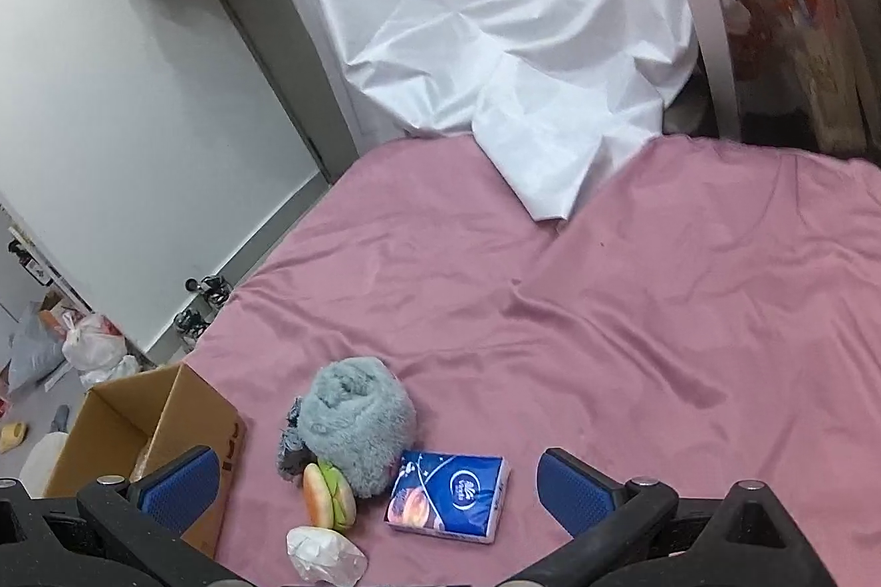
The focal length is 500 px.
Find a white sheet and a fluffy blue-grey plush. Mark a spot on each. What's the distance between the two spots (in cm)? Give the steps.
White sheet: pixel (446, 19), depth ≈ 66.3 cm
Fluffy blue-grey plush: pixel (357, 413), depth ≈ 31.3 cm
Offset across the image ≈ 55.1 cm
Depth offset = 66.3 − 31.3 = 35.0 cm
Straight-line distance = √(offset across the image² + depth offset²) = √(55.1² + 35.0²) = 65.3 cm
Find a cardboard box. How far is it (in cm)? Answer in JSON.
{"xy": [169, 407], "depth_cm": 36.2}
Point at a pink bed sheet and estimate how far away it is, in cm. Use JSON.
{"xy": [701, 334], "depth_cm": 28.3}
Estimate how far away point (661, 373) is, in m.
0.28
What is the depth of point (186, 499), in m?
0.11
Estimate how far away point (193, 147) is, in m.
1.40
